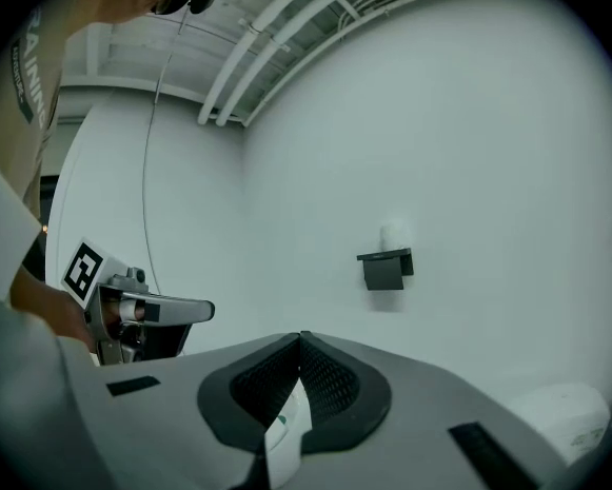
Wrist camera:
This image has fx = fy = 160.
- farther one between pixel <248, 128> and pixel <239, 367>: pixel <248, 128>
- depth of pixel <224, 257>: 114 cm
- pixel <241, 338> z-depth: 106 cm
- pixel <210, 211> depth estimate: 112 cm
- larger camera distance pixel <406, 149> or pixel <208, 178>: pixel <208, 178>
